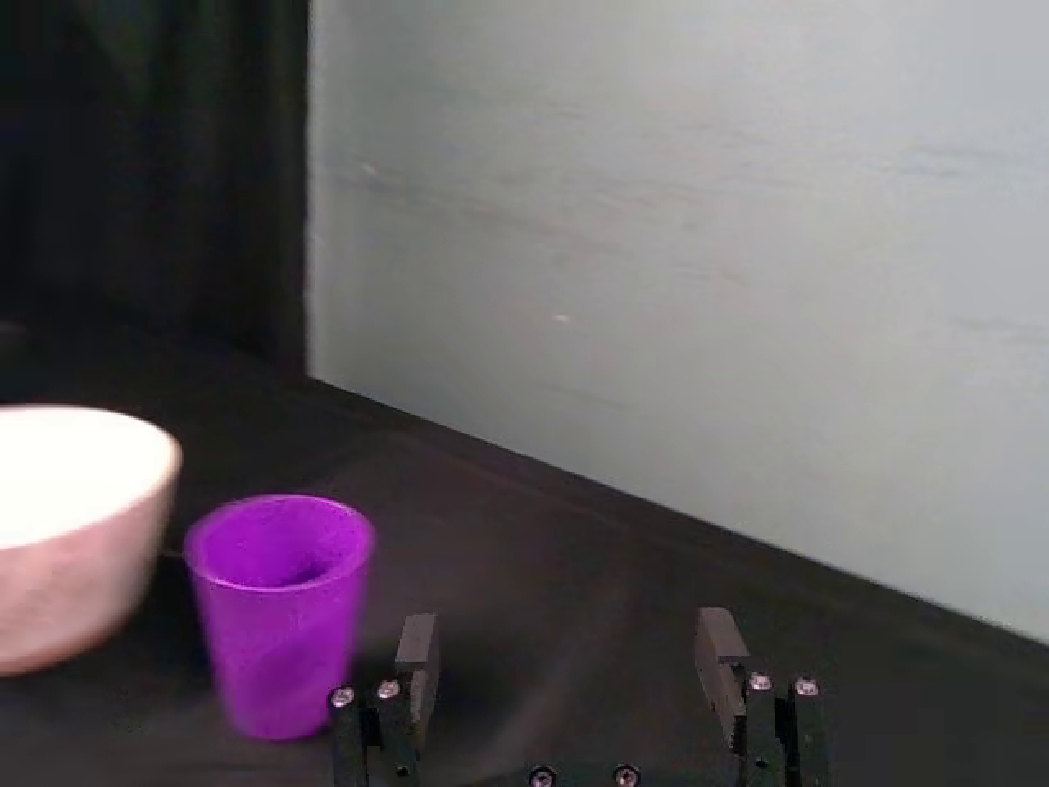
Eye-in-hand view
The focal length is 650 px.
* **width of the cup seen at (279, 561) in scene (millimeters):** 61
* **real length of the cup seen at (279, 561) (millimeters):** 97
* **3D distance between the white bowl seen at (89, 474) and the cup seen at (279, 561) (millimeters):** 135
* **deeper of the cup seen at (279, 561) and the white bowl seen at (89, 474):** white bowl
